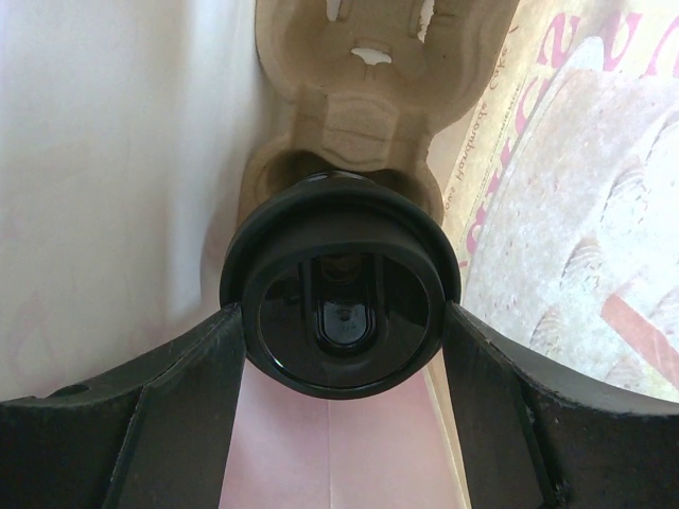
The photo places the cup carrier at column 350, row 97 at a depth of 15.7 centimeters.
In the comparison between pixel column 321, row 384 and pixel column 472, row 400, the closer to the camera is pixel column 472, row 400.
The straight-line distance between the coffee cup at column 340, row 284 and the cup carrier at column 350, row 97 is 7.1 centimeters.
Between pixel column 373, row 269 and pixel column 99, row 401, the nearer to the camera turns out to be pixel column 99, row 401.
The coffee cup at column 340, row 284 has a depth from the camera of 14.7 centimeters.
